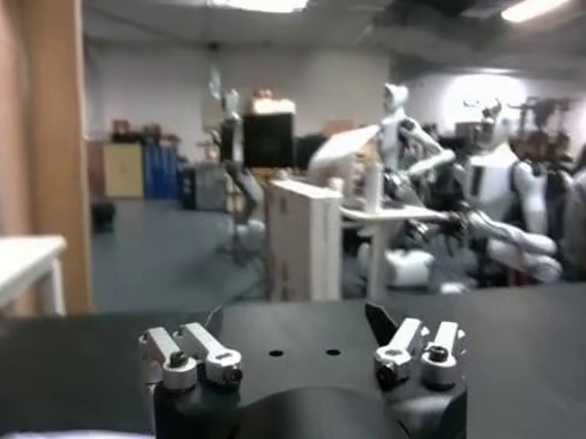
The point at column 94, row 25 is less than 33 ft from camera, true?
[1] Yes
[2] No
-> 1
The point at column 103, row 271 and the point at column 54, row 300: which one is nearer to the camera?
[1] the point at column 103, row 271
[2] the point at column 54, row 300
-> 2
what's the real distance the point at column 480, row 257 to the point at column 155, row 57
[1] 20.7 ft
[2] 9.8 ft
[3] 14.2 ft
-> 1
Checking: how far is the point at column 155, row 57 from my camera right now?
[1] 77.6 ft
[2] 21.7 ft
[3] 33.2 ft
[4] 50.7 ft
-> 2
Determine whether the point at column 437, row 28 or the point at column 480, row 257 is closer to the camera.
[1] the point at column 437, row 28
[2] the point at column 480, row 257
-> 2
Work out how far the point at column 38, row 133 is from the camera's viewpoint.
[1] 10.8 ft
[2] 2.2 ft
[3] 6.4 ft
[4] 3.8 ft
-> 3
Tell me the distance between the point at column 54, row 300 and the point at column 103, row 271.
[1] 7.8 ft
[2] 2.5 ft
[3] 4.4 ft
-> 1
